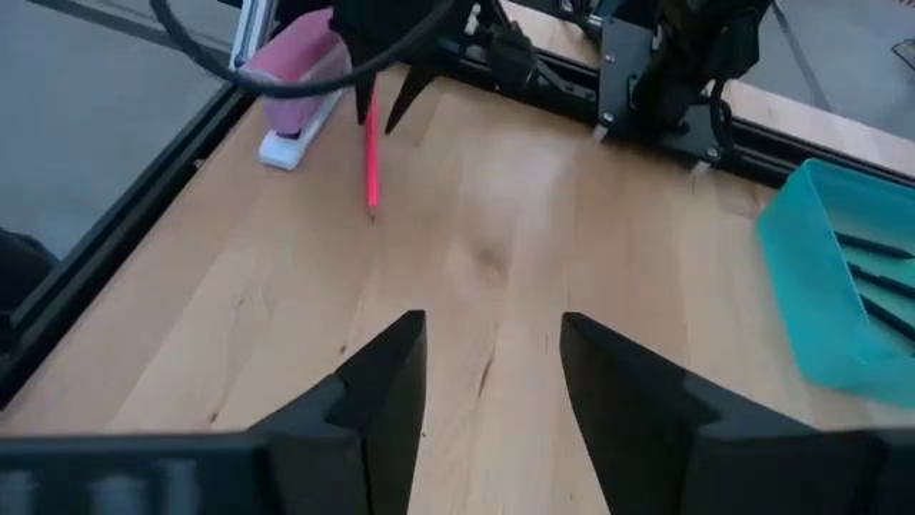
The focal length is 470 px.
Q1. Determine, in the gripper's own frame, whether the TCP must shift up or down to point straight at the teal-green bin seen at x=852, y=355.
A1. down

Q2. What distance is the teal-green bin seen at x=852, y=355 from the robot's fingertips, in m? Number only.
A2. 0.330

